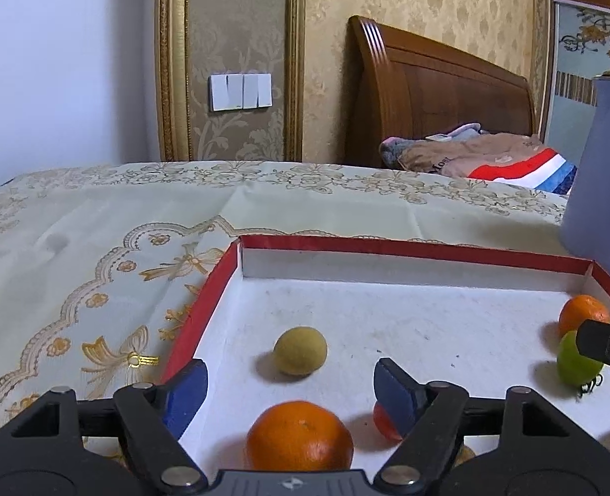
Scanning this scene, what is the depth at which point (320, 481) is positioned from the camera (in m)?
0.056

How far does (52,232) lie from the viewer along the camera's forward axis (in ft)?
1.126

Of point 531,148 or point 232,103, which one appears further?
point 531,148

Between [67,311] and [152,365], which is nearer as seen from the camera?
[152,365]

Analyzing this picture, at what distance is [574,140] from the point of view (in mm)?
2708

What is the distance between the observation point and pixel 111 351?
7.99 inches

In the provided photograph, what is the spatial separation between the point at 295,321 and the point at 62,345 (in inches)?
6.17

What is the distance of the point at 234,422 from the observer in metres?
0.166

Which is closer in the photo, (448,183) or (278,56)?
(448,183)

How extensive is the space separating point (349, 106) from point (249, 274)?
1.052 m

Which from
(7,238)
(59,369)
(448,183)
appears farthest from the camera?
(448,183)

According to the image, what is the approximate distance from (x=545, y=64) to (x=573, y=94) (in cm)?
64.6

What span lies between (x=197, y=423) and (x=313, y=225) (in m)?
0.247

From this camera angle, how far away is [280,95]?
3.128ft

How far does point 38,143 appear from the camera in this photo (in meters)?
0.657

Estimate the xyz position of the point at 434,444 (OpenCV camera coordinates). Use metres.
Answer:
(0.028, 0.040, 0.067)

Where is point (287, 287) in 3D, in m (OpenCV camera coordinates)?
(-0.012, 0.029, 0.269)

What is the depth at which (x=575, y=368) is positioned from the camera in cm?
17.5

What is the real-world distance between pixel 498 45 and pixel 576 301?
220.3 cm

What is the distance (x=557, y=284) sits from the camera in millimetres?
275

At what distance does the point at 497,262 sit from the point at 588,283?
107mm

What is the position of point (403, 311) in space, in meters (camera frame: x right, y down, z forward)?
(0.068, 0.043, 0.250)

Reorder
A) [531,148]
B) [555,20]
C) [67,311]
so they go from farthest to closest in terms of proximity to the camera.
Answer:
1. [555,20]
2. [531,148]
3. [67,311]
